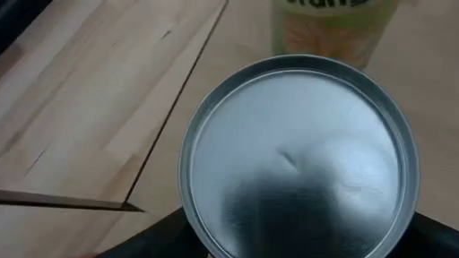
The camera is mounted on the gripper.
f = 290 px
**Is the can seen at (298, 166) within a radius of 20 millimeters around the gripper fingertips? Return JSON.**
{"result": false}

